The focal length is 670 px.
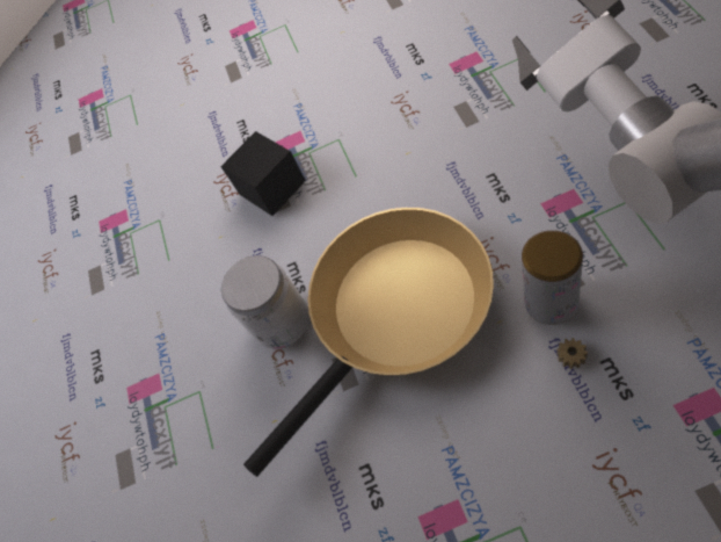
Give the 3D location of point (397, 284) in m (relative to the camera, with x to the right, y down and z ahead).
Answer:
(0.049, 0.019, 0.906)

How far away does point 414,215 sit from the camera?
35.95 inches

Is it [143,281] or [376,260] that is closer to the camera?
[376,260]

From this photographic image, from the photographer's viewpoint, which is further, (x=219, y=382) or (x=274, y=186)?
(x=274, y=186)

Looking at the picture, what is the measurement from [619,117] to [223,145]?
63.6 cm

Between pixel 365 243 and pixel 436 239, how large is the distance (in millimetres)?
98

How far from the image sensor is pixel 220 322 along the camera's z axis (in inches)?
37.35

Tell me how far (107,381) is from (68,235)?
29.0 cm

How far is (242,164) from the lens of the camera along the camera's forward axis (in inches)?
38.75

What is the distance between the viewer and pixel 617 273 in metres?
0.844

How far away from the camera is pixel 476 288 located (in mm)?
866

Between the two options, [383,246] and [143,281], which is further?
[143,281]

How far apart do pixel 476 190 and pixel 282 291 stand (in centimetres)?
32.2

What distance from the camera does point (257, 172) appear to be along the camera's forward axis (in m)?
0.969

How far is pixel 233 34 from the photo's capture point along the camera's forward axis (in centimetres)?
125.2

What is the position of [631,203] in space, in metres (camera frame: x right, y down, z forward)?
(0.308, -0.076, 0.763)

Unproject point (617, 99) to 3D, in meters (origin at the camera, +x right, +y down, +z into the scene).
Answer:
(0.292, -0.195, 0.763)

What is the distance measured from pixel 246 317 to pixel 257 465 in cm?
17.8

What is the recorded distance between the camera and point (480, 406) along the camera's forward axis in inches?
31.60

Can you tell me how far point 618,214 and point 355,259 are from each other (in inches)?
14.00

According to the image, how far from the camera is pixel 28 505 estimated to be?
34.68 inches
